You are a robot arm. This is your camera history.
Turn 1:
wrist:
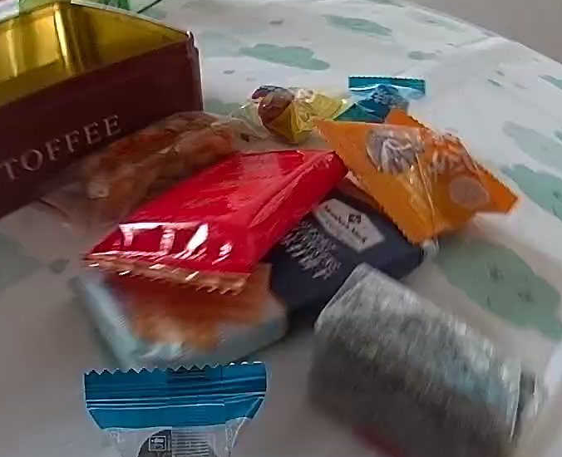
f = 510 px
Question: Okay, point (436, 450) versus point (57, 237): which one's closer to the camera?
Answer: Looks like point (436, 450).

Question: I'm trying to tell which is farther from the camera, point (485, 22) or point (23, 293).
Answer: That's point (485, 22).

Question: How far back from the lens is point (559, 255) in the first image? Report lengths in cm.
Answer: Approximately 21.3 cm.

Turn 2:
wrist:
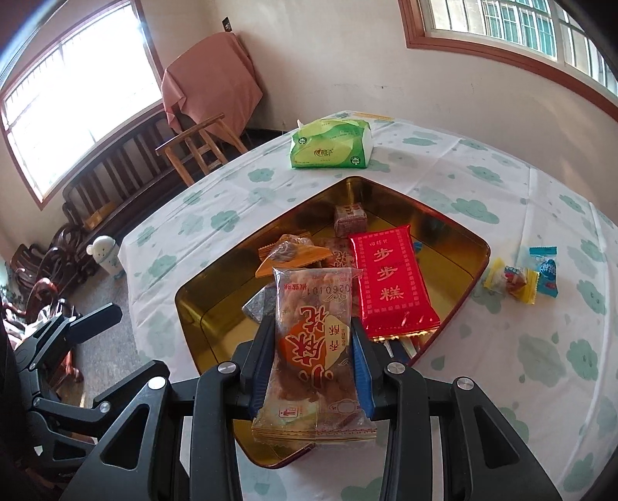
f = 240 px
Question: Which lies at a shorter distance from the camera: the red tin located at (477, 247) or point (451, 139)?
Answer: The red tin located at (477, 247) is nearer the lens.

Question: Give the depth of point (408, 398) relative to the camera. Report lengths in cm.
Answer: About 6.1 cm.

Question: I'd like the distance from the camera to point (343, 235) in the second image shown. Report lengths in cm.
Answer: That's 23.8 cm.

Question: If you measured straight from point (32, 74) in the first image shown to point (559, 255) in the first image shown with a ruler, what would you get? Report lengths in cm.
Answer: Just about 36.2 cm.

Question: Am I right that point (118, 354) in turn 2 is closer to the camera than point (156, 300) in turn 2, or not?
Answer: no

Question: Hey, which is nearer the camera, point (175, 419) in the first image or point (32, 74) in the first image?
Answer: Point (175, 419) in the first image, it seems.

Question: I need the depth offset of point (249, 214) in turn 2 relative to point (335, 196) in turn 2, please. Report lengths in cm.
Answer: Close to 7.9 cm.

